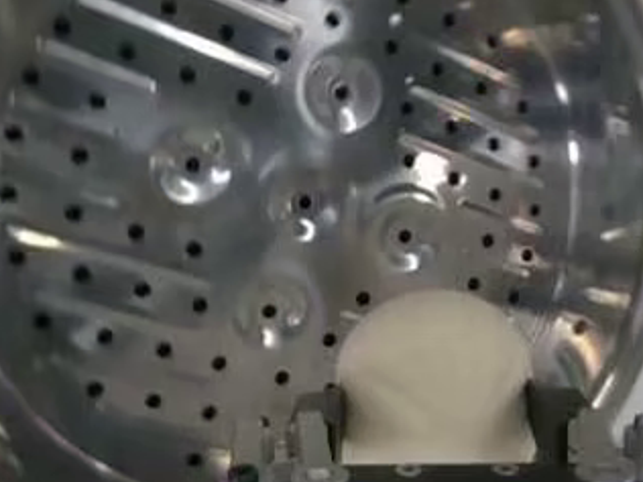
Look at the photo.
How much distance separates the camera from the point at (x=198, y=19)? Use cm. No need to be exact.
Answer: 29 cm
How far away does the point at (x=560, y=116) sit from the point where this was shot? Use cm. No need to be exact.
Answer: 33 cm
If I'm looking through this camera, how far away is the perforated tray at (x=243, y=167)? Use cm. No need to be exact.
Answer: 30 cm
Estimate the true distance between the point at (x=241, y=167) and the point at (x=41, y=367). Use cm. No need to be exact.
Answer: 12 cm
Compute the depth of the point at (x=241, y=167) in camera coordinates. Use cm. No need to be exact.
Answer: 30 cm
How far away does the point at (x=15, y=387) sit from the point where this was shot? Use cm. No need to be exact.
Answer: 29 cm
